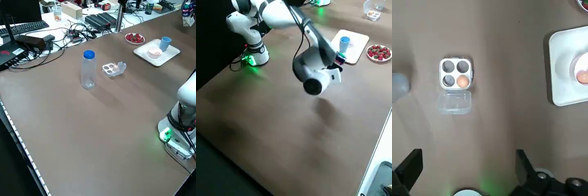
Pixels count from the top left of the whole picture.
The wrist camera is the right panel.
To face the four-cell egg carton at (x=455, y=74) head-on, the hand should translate seventy-four millimetres to the left and eighty-eight millimetres up.
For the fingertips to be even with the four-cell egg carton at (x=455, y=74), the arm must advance three hundred eighty-three millimetres.
